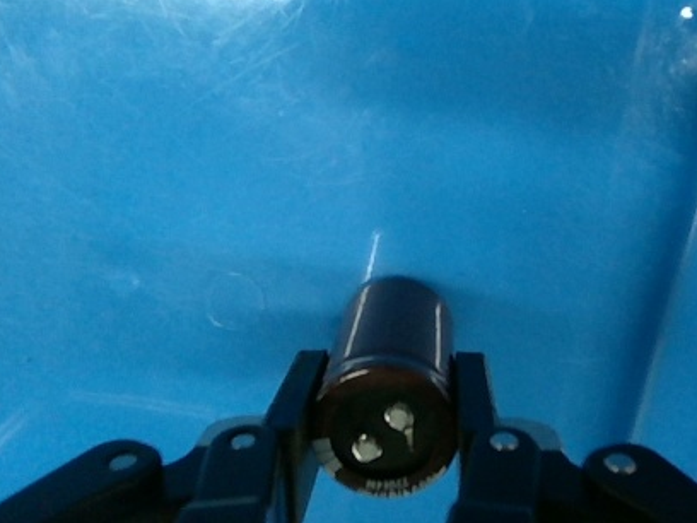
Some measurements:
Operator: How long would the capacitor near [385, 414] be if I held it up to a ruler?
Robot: I'd guess 5.1 cm.
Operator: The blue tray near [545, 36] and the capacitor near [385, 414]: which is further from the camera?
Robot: It would be the blue tray.
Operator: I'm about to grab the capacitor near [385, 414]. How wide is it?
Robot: About 2.5 cm, judging by the image.
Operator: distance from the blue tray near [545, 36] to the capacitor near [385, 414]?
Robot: Best guess: 9.2 cm.
